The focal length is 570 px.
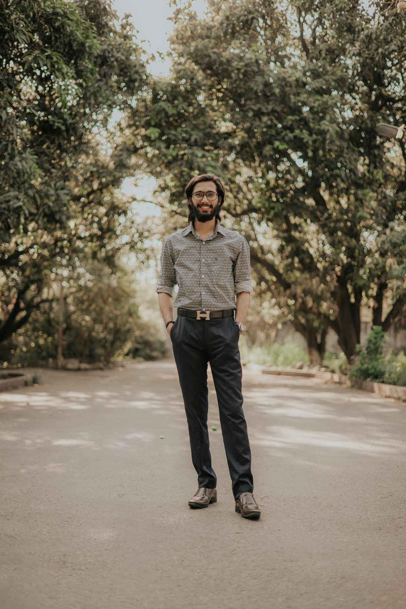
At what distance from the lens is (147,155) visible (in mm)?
15594

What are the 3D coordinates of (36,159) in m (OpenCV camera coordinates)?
(-2.95, -2.57, 10.02)

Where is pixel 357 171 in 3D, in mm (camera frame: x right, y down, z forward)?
(3765, -3247, 13789)

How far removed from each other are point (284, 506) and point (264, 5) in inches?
508

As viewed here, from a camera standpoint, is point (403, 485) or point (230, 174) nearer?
point (403, 485)

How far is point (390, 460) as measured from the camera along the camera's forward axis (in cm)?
544

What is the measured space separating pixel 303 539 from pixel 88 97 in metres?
10.2

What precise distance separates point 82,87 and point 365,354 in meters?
9.18

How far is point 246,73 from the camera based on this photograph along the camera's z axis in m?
13.1

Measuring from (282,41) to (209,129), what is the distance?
9.91 ft

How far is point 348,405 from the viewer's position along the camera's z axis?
1035cm

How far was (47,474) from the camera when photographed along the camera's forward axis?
4719 mm

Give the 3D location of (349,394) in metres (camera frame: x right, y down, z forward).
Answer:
(3.27, 2.02, 12.63)

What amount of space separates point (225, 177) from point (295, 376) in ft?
28.8

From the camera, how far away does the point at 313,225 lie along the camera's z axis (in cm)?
1712

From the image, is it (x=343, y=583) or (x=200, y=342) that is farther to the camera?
(x=200, y=342)

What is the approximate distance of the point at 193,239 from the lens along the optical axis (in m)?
4.02

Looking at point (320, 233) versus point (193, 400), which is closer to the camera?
point (193, 400)

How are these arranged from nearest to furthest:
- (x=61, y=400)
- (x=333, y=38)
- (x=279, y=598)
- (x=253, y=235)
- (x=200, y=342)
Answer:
(x=279, y=598) < (x=200, y=342) < (x=61, y=400) < (x=333, y=38) < (x=253, y=235)

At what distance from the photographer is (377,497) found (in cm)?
412

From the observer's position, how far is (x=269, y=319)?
92.2 feet

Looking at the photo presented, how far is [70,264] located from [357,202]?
8.54m

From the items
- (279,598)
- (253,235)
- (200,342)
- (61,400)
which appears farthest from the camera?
(253,235)
